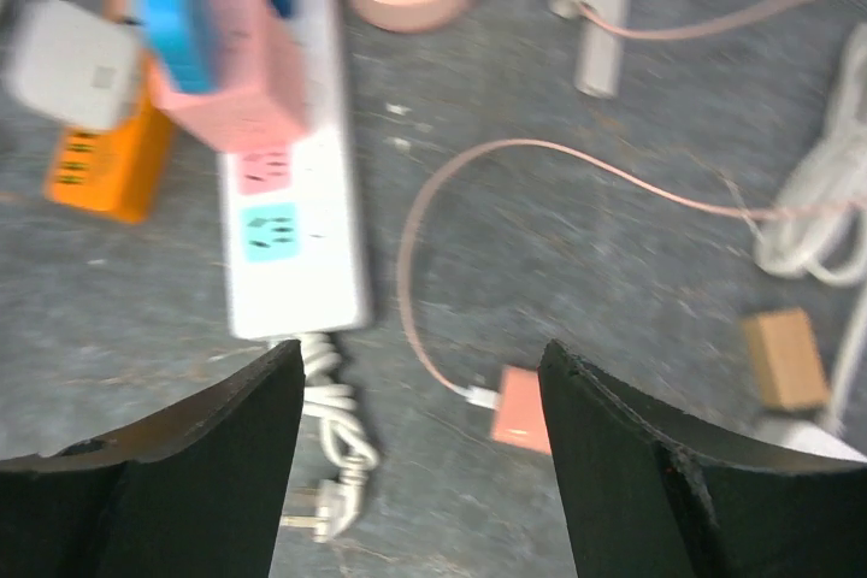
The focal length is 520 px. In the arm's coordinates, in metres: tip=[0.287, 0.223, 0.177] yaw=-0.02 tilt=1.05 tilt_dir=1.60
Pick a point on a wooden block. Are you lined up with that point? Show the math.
Wooden block: pixel (779, 330)
Going straight down, the gripper lands at: (449, 363)
Error right in the image: about 0.180 m
Error up in the image: about 0.017 m
Image right, in the arm's axes = (cos(yaw), sin(yaw)) = (cos(-0.02), sin(-0.02)) = (1.000, -0.020)
Image up, in the arm's axes = (-sin(yaw), cos(yaw)) = (0.020, 1.000)
Move = error right * image right + error up * image up = 0.180 * (1.000, -0.020) + 0.017 * (0.020, 1.000) = (0.180, 0.013) m
New position = tip + move = (0.287, 0.223) + (0.180, 0.013) = (0.467, 0.236) m
Length of the move = sqrt(0.180^2 + 0.013^2) = 0.180 m
Lined up (within 0.02 m)? 0.180 >= 0.02, so no
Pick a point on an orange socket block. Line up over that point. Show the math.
Orange socket block: pixel (108, 163)
Going straight down, the gripper lands at: (449, 363)
Error right in the image: about -0.213 m
Error up in the image: about 0.124 m
Image right, in the arm's axes = (cos(yaw), sin(yaw)) = (cos(-0.02), sin(-0.02)) = (1.000, -0.020)
Image up, in the arm's axes = (-sin(yaw), cos(yaw)) = (0.020, 1.000)
Move = error right * image right + error up * image up = -0.213 * (1.000, -0.020) + 0.124 * (0.020, 1.000) = (-0.211, 0.128) m
New position = tip + move = (0.287, 0.223) + (-0.211, 0.128) = (0.076, 0.351) m
Length of the move = sqrt((-0.211)^2 + 0.128^2) = 0.247 m
Already lined up (within 0.02 m)? 0.247 >= 0.02, so no
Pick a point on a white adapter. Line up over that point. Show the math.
White adapter: pixel (289, 195)
Going straight down, the gripper lands at: (449, 363)
Error right in the image: about -0.094 m
Error up in the image: about 0.098 m
Image right, in the arm's axes = (cos(yaw), sin(yaw)) = (cos(-0.02), sin(-0.02)) = (1.000, -0.020)
Image up, in the arm's axes = (-sin(yaw), cos(yaw)) = (0.020, 1.000)
Move = error right * image right + error up * image up = -0.094 * (1.000, -0.020) + 0.098 * (0.020, 1.000) = (-0.092, 0.100) m
New position = tip + move = (0.287, 0.223) + (-0.092, 0.100) = (0.195, 0.323) m
Length of the move = sqrt((-0.092)^2 + 0.100^2) = 0.136 m
Already lined up (within 0.02 m)? 0.136 >= 0.02, so no
